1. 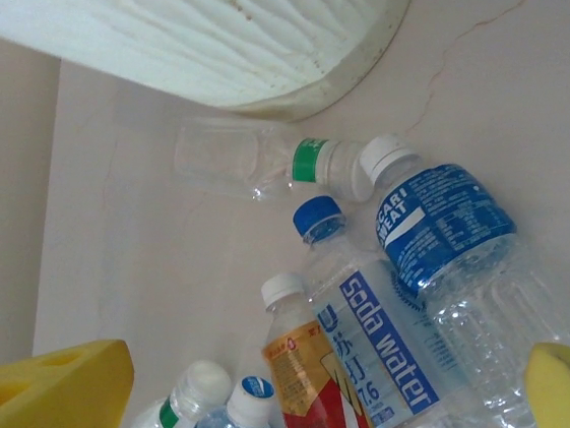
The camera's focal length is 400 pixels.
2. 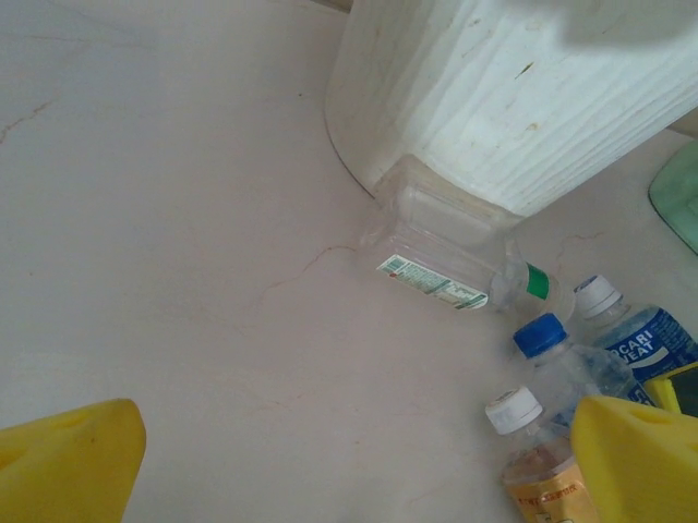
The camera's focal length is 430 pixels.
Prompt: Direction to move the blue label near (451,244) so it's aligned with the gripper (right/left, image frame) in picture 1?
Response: left

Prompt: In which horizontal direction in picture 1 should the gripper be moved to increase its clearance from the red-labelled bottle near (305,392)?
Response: right

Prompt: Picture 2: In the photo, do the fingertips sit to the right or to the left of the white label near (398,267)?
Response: left

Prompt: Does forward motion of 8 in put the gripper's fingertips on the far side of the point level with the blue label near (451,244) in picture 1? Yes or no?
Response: yes

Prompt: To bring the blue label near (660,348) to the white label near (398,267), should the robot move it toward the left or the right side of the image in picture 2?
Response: left

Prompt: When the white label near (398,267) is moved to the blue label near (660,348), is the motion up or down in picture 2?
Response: down

